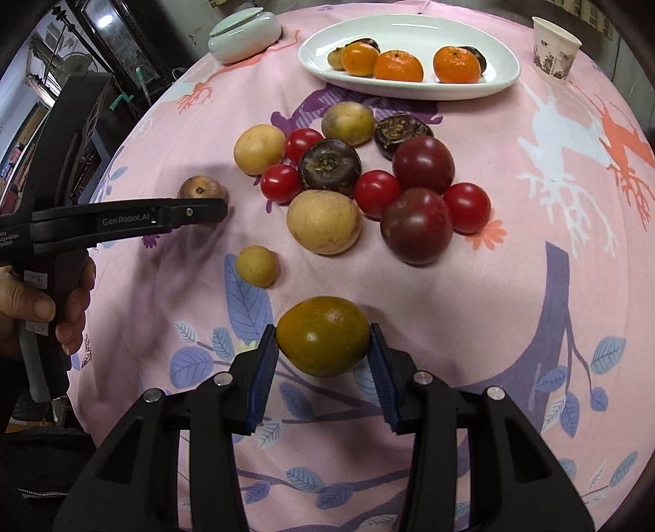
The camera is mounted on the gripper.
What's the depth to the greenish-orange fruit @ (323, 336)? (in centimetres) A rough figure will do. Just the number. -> 10
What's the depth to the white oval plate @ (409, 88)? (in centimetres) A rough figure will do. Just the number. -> 15
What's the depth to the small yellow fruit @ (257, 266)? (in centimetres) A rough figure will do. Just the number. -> 15
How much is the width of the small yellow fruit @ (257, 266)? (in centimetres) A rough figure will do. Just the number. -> 3
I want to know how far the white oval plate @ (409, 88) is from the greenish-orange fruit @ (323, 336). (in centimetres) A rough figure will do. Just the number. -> 19
